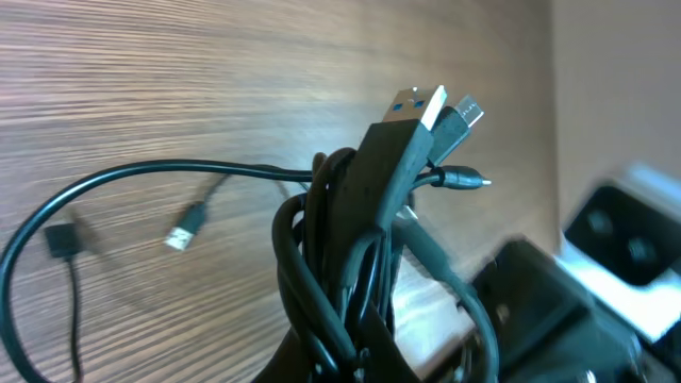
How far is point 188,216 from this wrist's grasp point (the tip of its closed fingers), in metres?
0.177

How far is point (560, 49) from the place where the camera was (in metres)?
0.701

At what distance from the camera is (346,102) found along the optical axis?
333 millimetres

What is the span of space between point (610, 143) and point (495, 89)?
1.060 feet

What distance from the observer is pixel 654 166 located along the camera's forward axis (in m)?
0.632

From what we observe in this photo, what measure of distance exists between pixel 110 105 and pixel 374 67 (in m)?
0.242

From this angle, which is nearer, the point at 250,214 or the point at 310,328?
the point at 310,328

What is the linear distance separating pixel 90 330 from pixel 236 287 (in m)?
0.092

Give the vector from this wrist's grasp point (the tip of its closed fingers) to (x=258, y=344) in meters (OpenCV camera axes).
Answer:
(-0.066, 0.089, 0.182)

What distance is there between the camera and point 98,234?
0.671ft

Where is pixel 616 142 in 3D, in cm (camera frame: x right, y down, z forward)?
(53.6, -9.8, 66.4)

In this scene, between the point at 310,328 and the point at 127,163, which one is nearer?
the point at 310,328

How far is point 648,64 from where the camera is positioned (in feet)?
2.000

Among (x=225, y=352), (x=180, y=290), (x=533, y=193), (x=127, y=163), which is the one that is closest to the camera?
(x=127, y=163)

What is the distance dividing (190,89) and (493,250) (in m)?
0.494

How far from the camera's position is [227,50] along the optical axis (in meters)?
0.254

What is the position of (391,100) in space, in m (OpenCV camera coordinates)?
(0.054, -0.100, 0.376)

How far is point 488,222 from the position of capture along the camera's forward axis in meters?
0.539

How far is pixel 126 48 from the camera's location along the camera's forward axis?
211 mm

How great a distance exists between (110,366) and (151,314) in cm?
3.6

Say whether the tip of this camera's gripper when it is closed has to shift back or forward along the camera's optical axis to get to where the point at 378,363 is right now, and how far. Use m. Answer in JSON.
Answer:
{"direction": "back", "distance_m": 0.035}

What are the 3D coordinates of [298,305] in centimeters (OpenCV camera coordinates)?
(-0.9, 2.5, 7.7)

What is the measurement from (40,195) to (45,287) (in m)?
0.051

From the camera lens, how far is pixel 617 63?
0.639 m

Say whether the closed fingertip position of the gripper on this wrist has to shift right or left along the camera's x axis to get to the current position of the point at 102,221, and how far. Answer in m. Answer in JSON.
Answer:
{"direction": "left", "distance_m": 0.142}

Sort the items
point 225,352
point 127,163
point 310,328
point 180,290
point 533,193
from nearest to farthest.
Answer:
point 310,328 → point 127,163 → point 180,290 → point 225,352 → point 533,193

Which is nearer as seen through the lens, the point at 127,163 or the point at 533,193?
the point at 127,163
